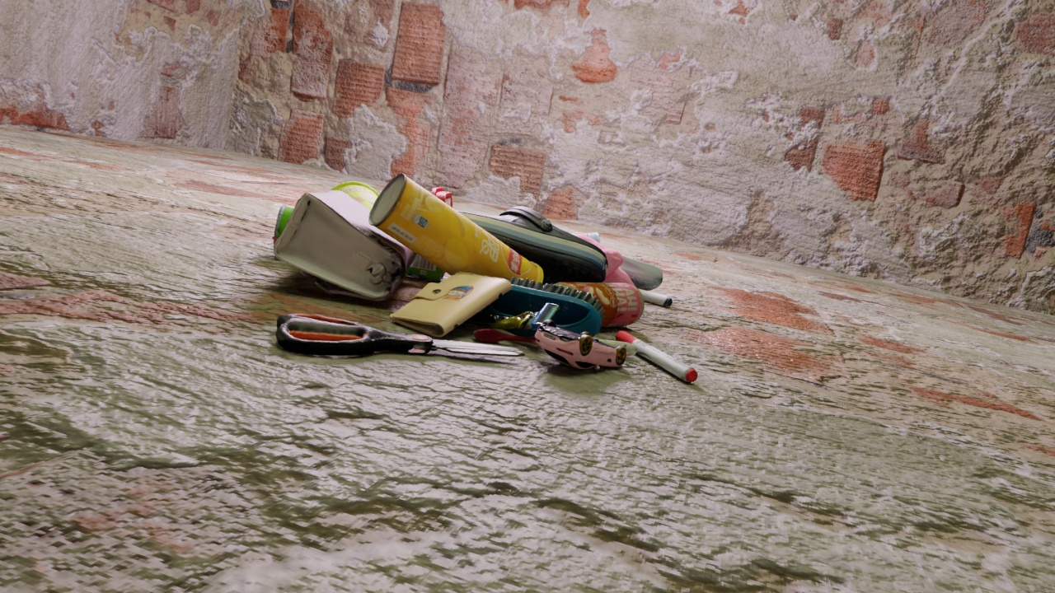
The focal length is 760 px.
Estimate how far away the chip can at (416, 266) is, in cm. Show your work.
Edge pixels: (275, 226), (441, 270)
Real size parallel to the image plane ≈ 24.1 cm
Size in the image = √((441 − 275)² + (270 − 226)²) = 172 px
Distance = focal length × real size / size in the image = 760 × 24.1 / 172 = 106.5 cm
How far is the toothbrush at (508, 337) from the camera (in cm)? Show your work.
Edge pixels: (474, 335), (635, 347)
Real size parallel to the image plane ≈ 17.3 cm
Size in the image = √((635 − 474)² + (347 − 335)²) = 161 px
Distance = focal length × real size / size in the image = 760 × 17.3 / 161 = 81.7 cm
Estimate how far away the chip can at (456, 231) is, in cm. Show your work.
Edge pixels: (390, 180), (541, 281)
Real size parallel to the image plane ≈ 21.6 cm
Size in the image = √((541 − 390)² + (281 − 180)²) = 182 px
Distance = focal length × real size / size in the image = 760 × 21.6 / 182 = 90.2 cm
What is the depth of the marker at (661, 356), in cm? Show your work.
Edge pixels: (615, 334), (696, 379)
Real size parallel to the image plane ≈ 10.0 cm
Size in the image = √((696 − 615)² + (379 − 334)²) = 93 px
Distance = focal length × real size / size in the image = 760 × 10.0 / 93 = 81.7 cm
